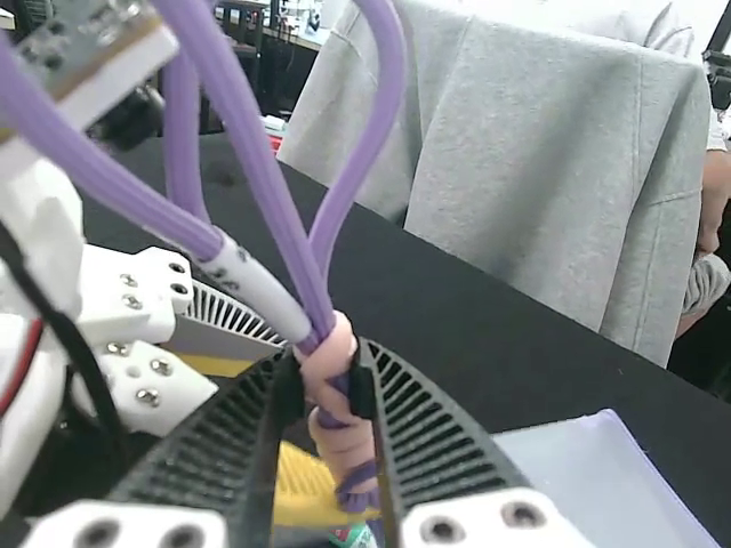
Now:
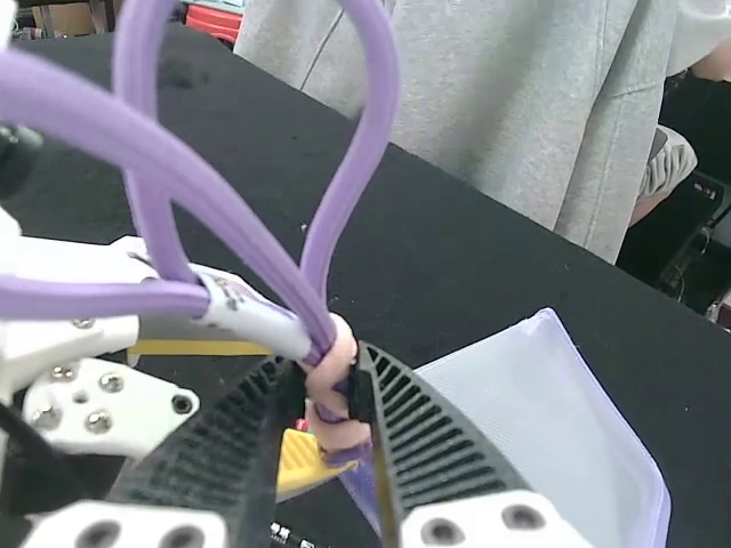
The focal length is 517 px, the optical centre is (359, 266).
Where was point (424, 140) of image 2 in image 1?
[459, 244]
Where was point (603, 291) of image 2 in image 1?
[667, 397]
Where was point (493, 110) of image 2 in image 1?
[529, 215]
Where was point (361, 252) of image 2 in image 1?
[400, 345]
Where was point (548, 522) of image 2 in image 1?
on the gripper
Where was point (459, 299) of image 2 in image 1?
[508, 399]
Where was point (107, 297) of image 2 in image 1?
moved
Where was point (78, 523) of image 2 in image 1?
on the gripper
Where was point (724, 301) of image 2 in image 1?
out of view
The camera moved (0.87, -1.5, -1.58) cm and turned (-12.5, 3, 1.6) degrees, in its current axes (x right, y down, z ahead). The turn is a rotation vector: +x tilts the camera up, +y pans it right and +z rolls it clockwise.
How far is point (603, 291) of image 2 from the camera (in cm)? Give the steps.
In image 1: (667, 397)
Lens distortion: small
Corrected for the turn = (667, 397) rotated by (12.5, -3, -1.6) degrees = (625, 272)
Shift in x = 625 − 603 = 22 px
Pixels from centre = 625 − 359 = 266 px
Depth = (focal length × move right − pixels from centre × move ahead) / shift = (517 × 0.87 − 266 × (-1.58)) / 22 = (449.79 − (-420.28)) / 22 = 870.07 / 22 = 39.5 cm
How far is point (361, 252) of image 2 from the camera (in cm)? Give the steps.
In image 1: (400, 345)
Lens distortion: small
Corrected for the turn = (400, 345) rotated by (12.5, -3, -1.6) degrees = (373, 231)
Shift in y = 231 − 252 = -21 px
Pixels from centre = 231 − 266 = -35 px
Depth = (focal length × move down − pixels from centre × move ahead) / shift = (517 × (-1.5) − (-35) × (-1.58)) / (-21) = (-775.5 − 55.3) / (-21) = -830.8 / (-21) = 39.6 cm
